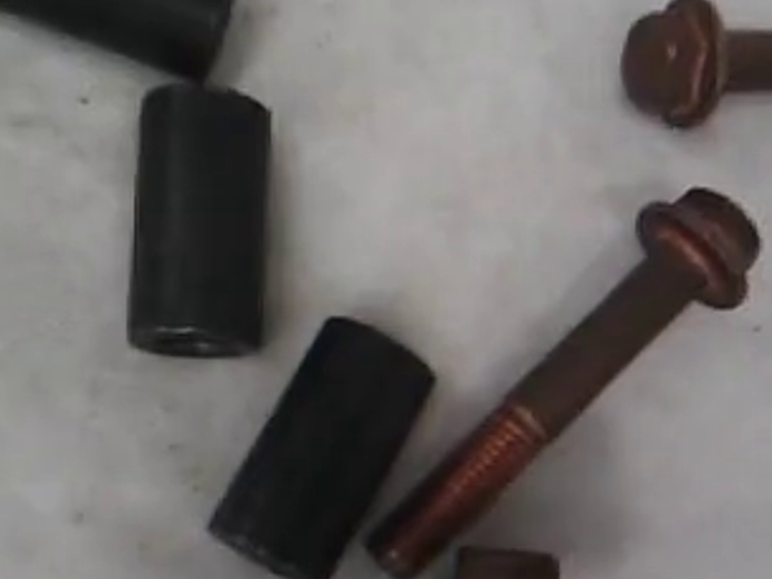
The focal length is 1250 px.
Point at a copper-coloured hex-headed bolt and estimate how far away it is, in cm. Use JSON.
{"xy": [699, 241], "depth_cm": 17.8}
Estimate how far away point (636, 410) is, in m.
0.188
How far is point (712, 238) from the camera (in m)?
0.178
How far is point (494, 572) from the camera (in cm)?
16.9
